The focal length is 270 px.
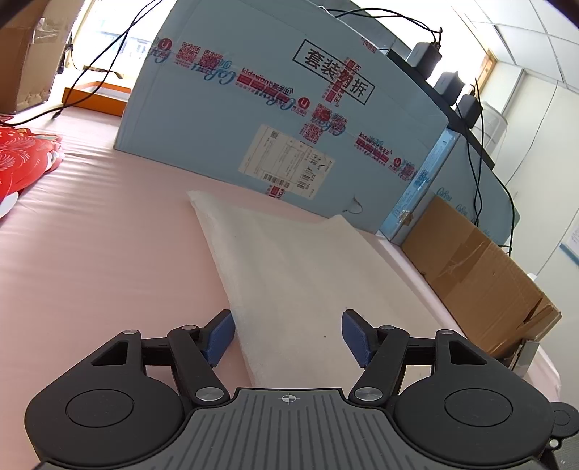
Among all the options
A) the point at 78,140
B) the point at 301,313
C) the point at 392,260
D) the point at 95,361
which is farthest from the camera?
the point at 392,260

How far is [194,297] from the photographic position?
17.2cm

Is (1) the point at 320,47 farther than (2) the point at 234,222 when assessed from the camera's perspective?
Yes

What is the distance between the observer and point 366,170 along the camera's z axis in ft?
1.39

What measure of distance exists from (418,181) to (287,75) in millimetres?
349

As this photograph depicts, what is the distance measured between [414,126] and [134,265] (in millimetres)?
450

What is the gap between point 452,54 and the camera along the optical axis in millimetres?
2045

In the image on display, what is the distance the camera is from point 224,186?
1.145 ft

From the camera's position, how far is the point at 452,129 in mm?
435

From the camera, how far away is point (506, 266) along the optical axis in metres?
0.31

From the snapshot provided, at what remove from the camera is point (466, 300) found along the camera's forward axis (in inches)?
14.59

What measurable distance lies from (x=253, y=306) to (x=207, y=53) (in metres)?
0.29

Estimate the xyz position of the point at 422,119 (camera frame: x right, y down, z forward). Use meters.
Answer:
(0.227, -0.224, 0.387)

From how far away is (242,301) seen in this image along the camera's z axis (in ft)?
0.57

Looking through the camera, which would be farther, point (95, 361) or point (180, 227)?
point (180, 227)

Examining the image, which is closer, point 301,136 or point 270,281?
point 270,281

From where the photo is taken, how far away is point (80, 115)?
314mm

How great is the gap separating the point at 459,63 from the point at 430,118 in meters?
3.01

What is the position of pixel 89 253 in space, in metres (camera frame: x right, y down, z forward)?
(-0.136, 0.003, 0.146)

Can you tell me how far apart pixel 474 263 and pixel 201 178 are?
440 mm

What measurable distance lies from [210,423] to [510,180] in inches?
101.87

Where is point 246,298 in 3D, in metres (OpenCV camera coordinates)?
(-0.029, 0.033, 0.176)

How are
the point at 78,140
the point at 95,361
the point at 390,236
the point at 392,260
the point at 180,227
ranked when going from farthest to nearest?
the point at 390,236 > the point at 392,260 > the point at 78,140 > the point at 180,227 > the point at 95,361
